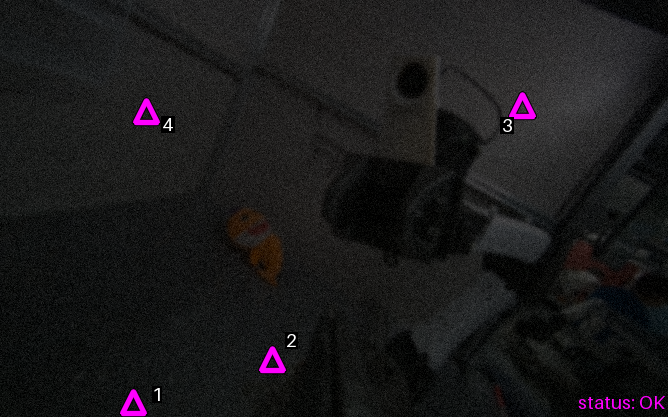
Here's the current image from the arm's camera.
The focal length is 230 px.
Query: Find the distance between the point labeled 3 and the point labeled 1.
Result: 95.0 centimeters
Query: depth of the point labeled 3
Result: 62.0 centimeters
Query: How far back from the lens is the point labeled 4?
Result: 57.5 centimeters
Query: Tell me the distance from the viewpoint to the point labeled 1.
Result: 30.0 centimeters
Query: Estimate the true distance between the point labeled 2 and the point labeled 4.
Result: 61.2 centimeters
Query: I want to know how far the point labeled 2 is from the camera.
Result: 43.9 centimeters
